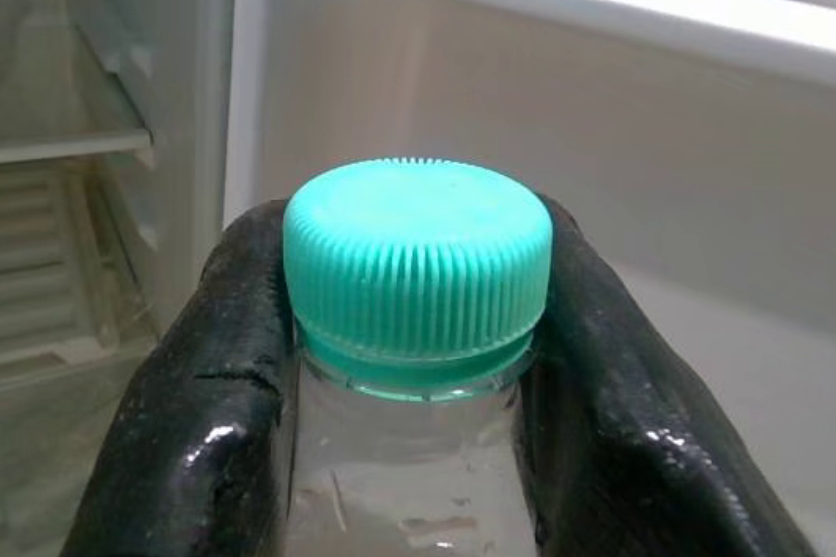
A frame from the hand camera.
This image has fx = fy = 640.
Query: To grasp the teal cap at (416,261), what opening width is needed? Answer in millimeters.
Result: 28
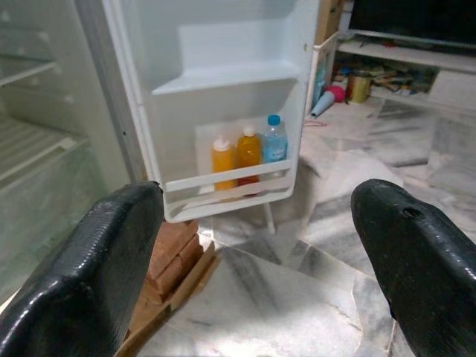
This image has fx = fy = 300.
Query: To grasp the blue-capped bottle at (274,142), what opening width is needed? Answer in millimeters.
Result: 57
